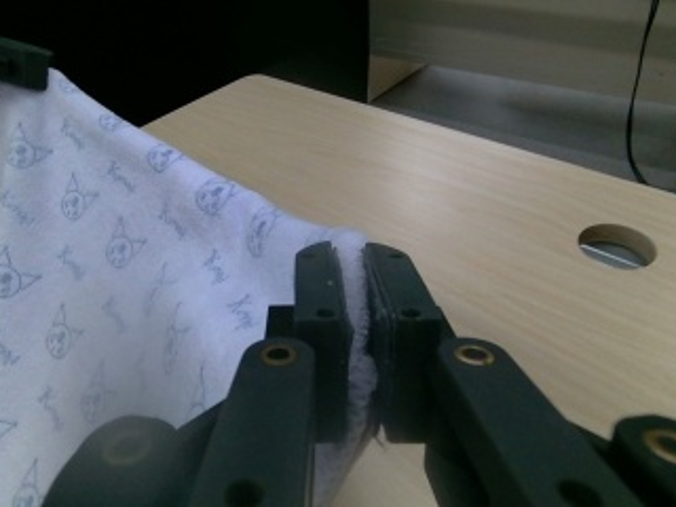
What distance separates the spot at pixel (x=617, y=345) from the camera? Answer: By my estimate, the spot at pixel (x=617, y=345) is 290 millimetres from the camera.
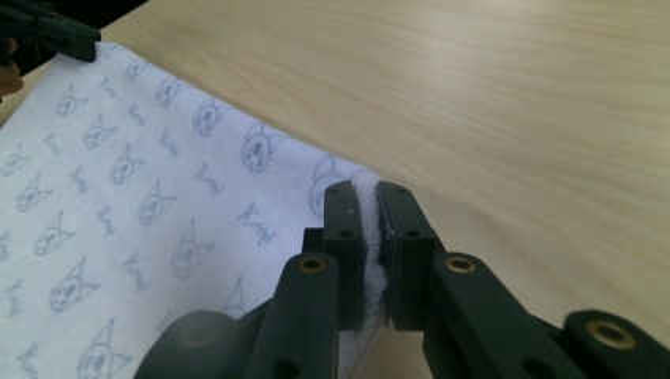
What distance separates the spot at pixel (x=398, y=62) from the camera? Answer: By my estimate, the spot at pixel (x=398, y=62) is 240 millimetres from the camera.
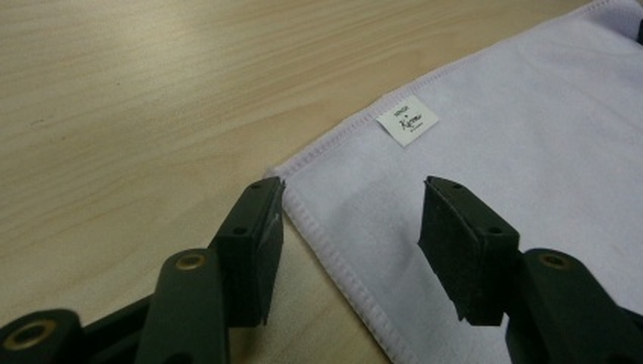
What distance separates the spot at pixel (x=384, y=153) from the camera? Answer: By my estimate, the spot at pixel (x=384, y=153) is 138 millimetres from the camera.
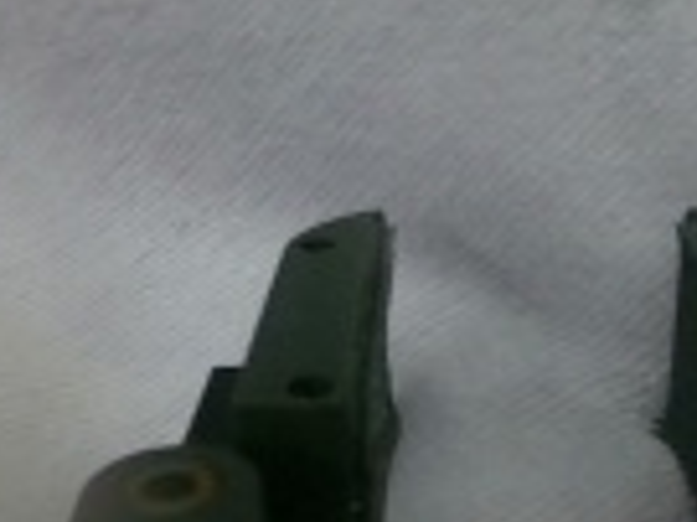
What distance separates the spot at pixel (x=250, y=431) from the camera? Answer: By my estimate, the spot at pixel (x=250, y=431) is 78 millimetres from the camera.
